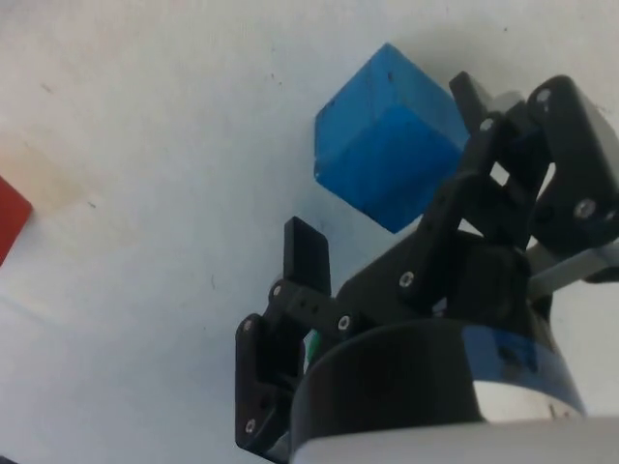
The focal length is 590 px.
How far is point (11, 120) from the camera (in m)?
0.28
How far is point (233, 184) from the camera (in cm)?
30.7
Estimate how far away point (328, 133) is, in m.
0.25
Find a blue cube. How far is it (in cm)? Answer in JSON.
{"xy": [387, 151], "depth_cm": 23.0}
